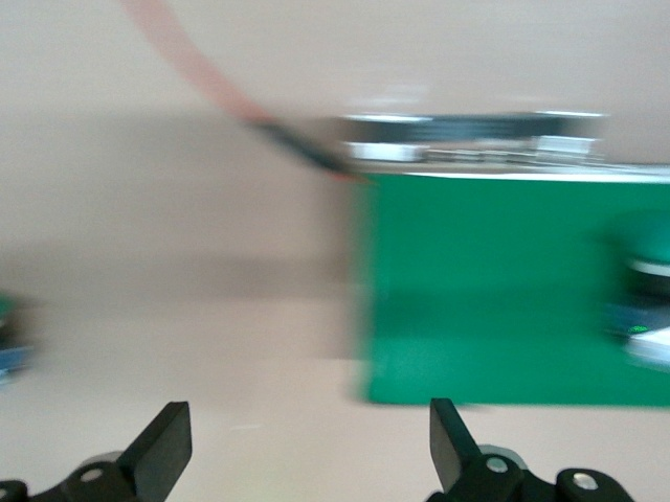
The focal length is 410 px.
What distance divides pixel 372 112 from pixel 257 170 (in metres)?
0.084

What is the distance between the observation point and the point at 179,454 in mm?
139

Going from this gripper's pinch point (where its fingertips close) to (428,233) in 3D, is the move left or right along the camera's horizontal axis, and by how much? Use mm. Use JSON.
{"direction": "right", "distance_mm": 58}

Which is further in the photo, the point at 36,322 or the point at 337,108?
the point at 36,322

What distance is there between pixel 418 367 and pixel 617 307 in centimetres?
11.6

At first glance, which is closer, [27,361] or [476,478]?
[476,478]

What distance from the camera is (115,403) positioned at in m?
0.365

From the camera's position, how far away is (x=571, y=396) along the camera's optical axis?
0.815 feet

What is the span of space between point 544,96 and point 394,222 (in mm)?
129

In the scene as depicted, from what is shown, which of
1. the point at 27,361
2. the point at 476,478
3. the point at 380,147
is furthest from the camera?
the point at 27,361

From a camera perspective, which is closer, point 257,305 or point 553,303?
point 553,303

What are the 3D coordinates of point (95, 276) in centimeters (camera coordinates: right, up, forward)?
(-18.6, -1.6, 30.8)

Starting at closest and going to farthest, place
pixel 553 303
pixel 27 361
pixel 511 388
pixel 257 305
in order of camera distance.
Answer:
1. pixel 553 303
2. pixel 511 388
3. pixel 257 305
4. pixel 27 361

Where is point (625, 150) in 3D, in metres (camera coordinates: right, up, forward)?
(0.184, 0.068, 0.257)

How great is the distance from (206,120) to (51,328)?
0.224m

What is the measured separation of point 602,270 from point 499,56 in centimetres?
13.5

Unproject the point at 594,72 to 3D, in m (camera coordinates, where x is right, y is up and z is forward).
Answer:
(0.152, 0.109, 0.239)

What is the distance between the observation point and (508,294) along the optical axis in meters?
0.225

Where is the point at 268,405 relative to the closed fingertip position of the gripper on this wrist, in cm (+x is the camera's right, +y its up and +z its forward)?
(-5.2, -7.1, 19.6)

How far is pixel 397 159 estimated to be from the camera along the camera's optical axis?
20.3cm

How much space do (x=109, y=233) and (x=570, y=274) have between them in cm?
30.2

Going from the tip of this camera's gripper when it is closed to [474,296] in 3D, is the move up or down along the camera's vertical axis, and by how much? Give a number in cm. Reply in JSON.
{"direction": "up", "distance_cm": 3.9}

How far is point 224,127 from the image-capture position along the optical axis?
0.847 ft

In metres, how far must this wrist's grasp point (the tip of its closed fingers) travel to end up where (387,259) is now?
0.091

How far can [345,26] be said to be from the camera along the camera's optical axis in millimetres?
232

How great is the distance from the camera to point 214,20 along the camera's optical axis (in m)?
0.233

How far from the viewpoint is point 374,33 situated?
234 millimetres
